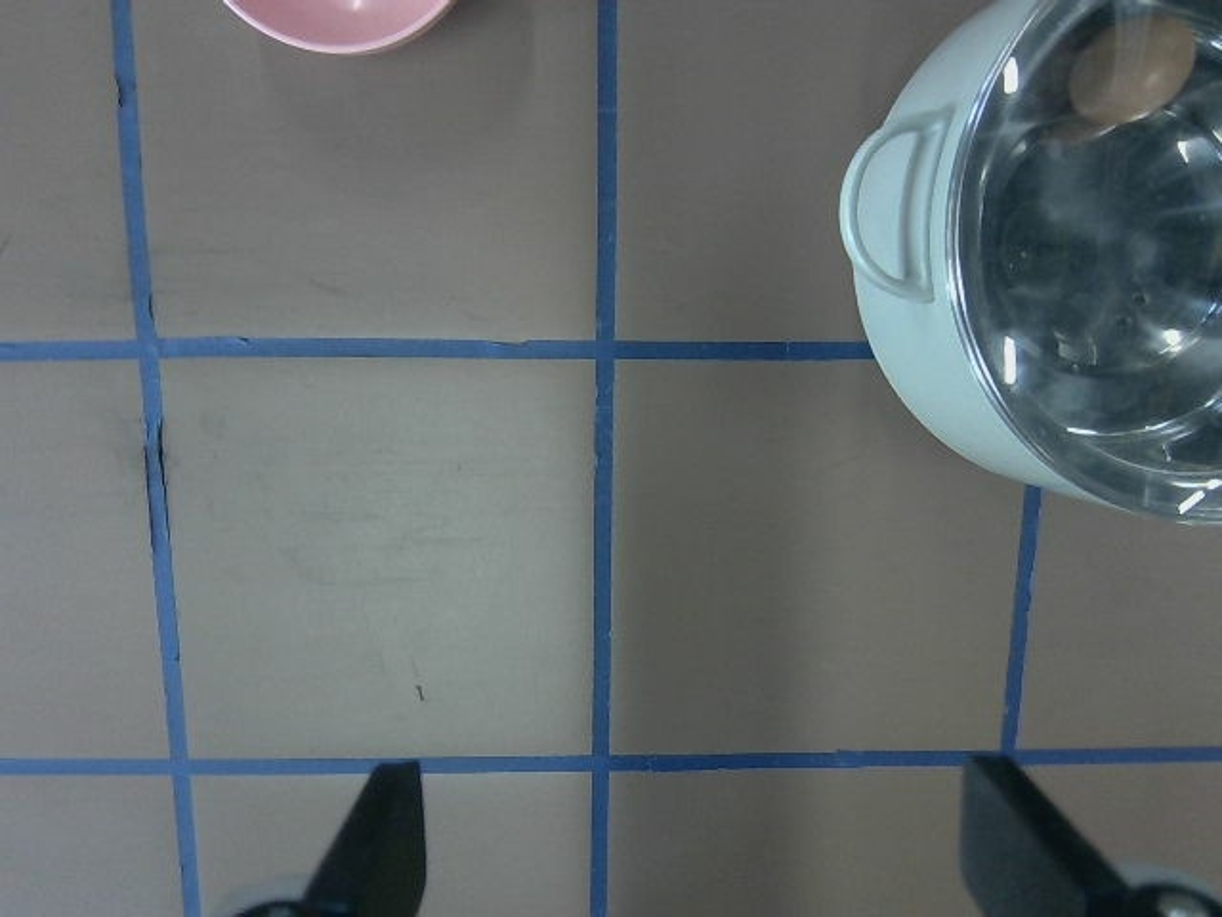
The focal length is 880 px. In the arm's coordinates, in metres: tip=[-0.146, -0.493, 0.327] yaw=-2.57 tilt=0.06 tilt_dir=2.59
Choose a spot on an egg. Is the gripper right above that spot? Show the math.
Egg: at (1131, 71)
Where the gripper would land: (623, 471)
Offset right in the image ≈ 0.225 m
Offset up in the image ≈ 0.188 m
Image right, in the arm's axes = (cos(yaw), sin(yaw)) = (cos(-2.57), sin(-2.57)) = (-0.841, -0.541)
Image up, in the arm's axes = (-sin(yaw), cos(yaw)) = (0.541, -0.841)
Move = offset right × image right + offset up × image up = 0.225 × (-0.841, -0.541) + 0.188 × (0.541, -0.841) = (-0.088, -0.280) m
Goal = tip + move = (-0.146, -0.493) + (-0.088, -0.280) = (-0.234, -0.773) m
Length of the move = √((-0.088)² + (-0.280)²) = 0.294 m
Lined up (within 0.02 m)? 0.294 ≥ 0.02, so no
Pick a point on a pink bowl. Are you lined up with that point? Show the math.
Pink bowl: at (325, 37)
Where the gripper would land: (623, 471)
Offset right in the image ≈ -0.135 m
Offset up in the image ≈ 0.211 m
Image right, in the arm's axes = (cos(yaw), sin(yaw)) = (cos(-2.57), sin(-2.57)) = (-0.841, -0.541)
Image up, in the arm's axes = (-sin(yaw), cos(yaw)) = (0.541, -0.841)
Move = offset right × image right + offset up × image up = -0.135 × (-0.841, -0.541) + 0.211 × (0.541, -0.841) = (0.228, -0.104) m
Goal = tip + move = (-0.146, -0.493) + (0.228, -0.104) = (0.082, -0.597) m
Length of the move = √(0.228² + (-0.104)²) = 0.251 m
Lined up (within 0.02 m)? 0.251 ≥ 0.02, so no
